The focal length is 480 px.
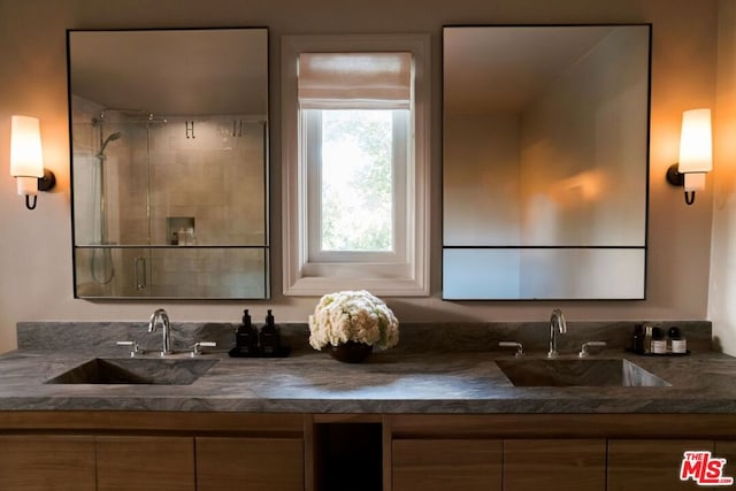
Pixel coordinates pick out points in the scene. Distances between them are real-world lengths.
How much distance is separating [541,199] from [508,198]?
5.0 inches

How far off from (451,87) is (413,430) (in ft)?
4.24

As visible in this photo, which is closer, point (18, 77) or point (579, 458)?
point (579, 458)

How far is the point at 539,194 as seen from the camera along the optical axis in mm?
1932

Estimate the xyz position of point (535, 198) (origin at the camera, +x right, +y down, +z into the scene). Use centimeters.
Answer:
(68, -19, 194)

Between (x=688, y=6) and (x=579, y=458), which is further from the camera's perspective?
(x=688, y=6)

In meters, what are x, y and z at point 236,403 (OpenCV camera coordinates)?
(-0.38, 0.46, 1.39)

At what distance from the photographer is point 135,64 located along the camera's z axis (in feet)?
6.37

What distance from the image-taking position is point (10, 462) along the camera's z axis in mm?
1426

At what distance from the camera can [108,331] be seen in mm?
1976

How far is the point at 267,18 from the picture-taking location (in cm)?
192

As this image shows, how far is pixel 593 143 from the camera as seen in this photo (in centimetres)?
192

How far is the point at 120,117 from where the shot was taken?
6.42 ft

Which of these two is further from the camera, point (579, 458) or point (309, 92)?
point (309, 92)

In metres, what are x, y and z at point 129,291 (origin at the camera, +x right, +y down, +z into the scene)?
(-1.00, 0.19, 1.99)

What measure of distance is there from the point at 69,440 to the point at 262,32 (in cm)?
158

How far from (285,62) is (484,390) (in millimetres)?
1442

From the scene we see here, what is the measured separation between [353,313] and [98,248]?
3.71ft

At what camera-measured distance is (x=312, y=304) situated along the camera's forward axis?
1975 millimetres

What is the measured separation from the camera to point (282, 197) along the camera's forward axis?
1943 millimetres

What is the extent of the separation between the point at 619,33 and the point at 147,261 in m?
2.11
